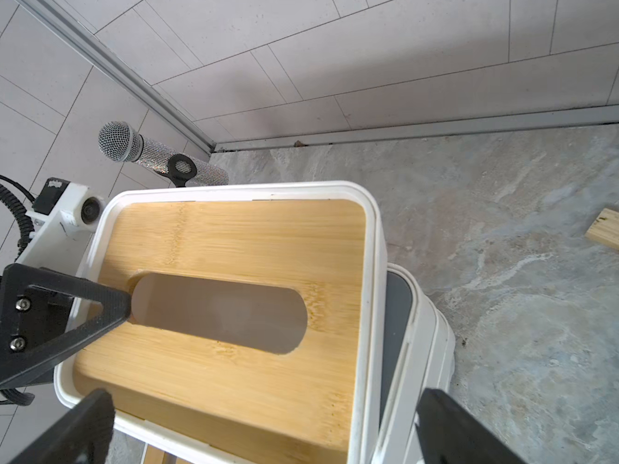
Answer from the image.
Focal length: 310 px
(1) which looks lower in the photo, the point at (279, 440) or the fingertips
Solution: The point at (279, 440) is lower in the photo.
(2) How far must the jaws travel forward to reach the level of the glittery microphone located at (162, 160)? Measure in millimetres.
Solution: Around 391 millimeters forward.
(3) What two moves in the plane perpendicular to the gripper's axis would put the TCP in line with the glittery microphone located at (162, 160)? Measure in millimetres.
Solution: Move the gripper 158 millimeters to the left and 40 millimeters down.
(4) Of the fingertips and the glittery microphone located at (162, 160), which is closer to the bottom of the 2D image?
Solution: The fingertips are nearer the bottom of the 2D image than the glittery microphone located at (162, 160).
